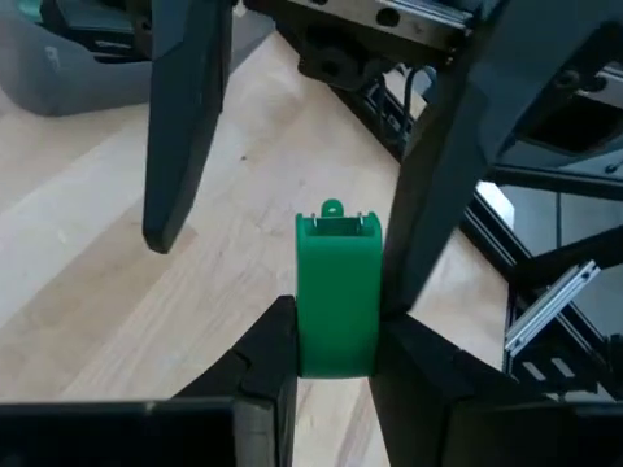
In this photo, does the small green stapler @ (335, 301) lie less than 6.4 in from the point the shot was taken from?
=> Yes.
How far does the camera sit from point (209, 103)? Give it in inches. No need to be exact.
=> Approx. 4 in.
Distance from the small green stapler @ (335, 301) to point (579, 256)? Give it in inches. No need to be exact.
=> Approx. 22 in.
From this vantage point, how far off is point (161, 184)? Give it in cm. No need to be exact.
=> Approx. 8 cm.
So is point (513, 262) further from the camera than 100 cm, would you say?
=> No.
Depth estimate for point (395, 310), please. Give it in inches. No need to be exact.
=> Approx. 4 in.
